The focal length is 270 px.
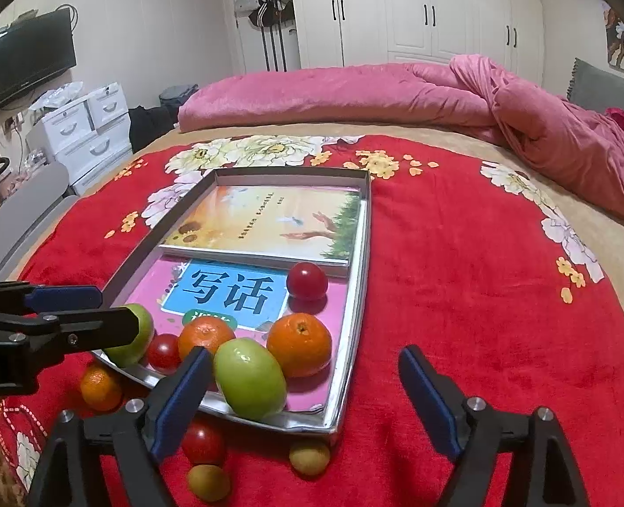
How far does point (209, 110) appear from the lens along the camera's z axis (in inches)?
26.95

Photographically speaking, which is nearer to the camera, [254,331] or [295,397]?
[295,397]

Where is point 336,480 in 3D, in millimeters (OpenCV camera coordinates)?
(15, 128, 112)

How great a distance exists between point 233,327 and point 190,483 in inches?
4.85

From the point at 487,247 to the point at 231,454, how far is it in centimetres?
29.1

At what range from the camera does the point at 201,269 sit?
25.0 cm

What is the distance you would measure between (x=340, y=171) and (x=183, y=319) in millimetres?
259

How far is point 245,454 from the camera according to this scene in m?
0.128

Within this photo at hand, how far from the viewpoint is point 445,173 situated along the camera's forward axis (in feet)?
1.133

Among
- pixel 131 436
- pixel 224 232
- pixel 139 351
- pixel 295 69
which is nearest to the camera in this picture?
pixel 131 436

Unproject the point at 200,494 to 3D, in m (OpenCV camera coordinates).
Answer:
(-0.066, 0.139, 0.099)

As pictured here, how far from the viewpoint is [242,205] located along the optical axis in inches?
12.62

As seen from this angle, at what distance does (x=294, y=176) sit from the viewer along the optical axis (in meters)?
0.354

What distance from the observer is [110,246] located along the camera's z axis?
289mm

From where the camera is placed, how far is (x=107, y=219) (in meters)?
0.345

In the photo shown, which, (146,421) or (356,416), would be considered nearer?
(146,421)

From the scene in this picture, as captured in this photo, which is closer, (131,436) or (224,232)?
(131,436)

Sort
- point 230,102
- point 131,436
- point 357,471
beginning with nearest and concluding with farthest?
point 131,436
point 357,471
point 230,102

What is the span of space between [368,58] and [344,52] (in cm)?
23.0

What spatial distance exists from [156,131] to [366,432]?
180.3 cm

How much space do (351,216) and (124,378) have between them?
272 millimetres

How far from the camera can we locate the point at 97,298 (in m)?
0.144

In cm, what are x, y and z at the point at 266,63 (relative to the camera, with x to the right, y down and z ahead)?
(-53.4, -235.8, 268.7)
